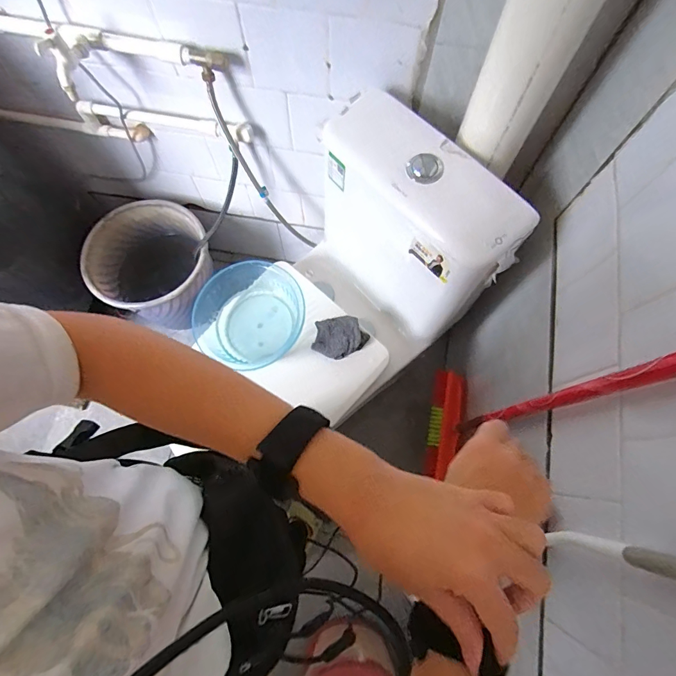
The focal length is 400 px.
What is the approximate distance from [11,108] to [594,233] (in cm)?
125.5

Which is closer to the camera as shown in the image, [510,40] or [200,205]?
[510,40]

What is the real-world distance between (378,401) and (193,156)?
826 mm

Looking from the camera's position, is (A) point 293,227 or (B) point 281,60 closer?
(B) point 281,60

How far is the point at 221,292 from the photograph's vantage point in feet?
2.914

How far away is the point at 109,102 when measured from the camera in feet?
2.799

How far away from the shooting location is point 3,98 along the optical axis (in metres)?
0.919

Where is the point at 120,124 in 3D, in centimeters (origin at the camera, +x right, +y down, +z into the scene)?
(-50.3, -49.4, 92.7)

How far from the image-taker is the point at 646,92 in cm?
50.2

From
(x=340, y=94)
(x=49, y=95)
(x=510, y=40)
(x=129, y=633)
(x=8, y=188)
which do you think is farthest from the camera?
(x=8, y=188)

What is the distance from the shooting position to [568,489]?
0.522 meters

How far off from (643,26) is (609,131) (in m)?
0.131

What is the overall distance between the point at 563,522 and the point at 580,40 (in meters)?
0.600

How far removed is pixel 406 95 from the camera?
75.3 centimetres

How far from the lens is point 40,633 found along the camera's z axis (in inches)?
7.54

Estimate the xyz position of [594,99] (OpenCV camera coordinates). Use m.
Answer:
(0.408, -0.379, 0.635)

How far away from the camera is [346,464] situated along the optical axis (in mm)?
237

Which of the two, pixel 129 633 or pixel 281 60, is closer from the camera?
pixel 129 633

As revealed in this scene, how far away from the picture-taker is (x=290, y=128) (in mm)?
879

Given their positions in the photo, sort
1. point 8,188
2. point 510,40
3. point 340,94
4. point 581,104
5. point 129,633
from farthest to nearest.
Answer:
point 8,188 → point 340,94 → point 581,104 → point 510,40 → point 129,633

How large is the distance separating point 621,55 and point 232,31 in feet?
2.019

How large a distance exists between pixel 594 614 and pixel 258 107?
3.213ft

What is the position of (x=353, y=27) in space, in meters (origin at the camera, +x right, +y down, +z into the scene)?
(0.026, -0.517, 0.665)
